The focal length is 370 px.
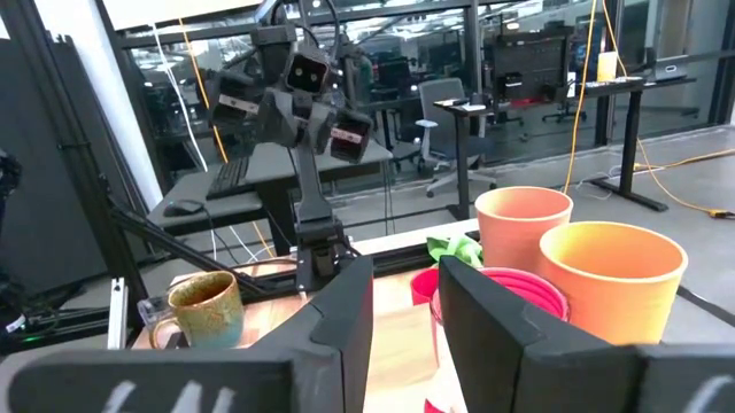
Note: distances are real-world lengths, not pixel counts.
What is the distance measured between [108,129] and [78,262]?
1208 mm

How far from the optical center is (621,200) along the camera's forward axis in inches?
120.05

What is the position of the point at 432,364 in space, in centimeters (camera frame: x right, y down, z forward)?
(5.3, 14.6, 34.0)

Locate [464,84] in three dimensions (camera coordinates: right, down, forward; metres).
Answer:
(0.906, -1.229, 3.752)

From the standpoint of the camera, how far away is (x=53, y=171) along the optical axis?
2.568m

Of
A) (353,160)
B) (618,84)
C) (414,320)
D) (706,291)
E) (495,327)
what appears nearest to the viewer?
(495,327)

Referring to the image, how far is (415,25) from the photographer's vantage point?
3.671m

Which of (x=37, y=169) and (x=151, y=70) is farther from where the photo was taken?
(x=151, y=70)

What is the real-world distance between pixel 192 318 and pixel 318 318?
0.578 meters

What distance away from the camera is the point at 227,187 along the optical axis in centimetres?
126.2

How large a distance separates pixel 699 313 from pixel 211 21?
4.127 metres

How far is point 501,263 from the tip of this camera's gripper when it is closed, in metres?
0.259

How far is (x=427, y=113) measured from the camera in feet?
11.191

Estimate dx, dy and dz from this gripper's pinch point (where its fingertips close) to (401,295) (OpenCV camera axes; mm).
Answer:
(40, 152, 597)

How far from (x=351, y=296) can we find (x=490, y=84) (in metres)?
2.480

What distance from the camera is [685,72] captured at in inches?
97.56

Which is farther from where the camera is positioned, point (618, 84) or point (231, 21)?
point (231, 21)

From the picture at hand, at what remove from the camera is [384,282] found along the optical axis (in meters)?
0.754

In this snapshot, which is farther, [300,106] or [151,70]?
[151,70]

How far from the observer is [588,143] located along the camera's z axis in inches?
156.75

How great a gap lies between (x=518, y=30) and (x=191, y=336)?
2310 mm

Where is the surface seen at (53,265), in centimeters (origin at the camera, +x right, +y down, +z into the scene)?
(-226.0, 42.1, 258.1)

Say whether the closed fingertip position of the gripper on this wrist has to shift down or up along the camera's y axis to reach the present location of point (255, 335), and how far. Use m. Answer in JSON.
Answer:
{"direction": "down", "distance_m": 0.209}

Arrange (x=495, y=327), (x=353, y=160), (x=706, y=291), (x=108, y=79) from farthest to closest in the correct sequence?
(x=108, y=79), (x=706, y=291), (x=353, y=160), (x=495, y=327)

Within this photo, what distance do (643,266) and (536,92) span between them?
7.523ft

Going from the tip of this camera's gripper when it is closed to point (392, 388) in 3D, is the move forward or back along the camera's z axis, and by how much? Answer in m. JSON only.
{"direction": "forward", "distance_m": 0.212}

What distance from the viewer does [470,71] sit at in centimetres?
370.2
